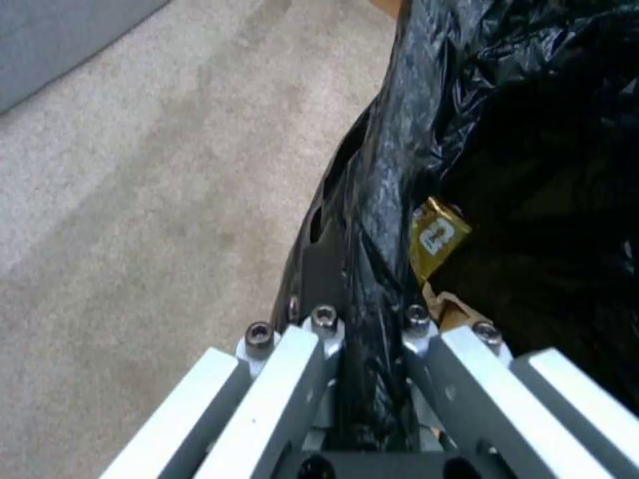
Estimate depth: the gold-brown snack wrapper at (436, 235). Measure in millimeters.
253 mm.

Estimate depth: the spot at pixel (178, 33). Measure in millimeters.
613 mm.

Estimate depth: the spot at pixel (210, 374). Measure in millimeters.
78 mm.

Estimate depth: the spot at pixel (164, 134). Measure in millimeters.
508 mm.

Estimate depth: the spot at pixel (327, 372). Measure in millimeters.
95 mm.

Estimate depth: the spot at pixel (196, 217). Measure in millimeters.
464 mm.

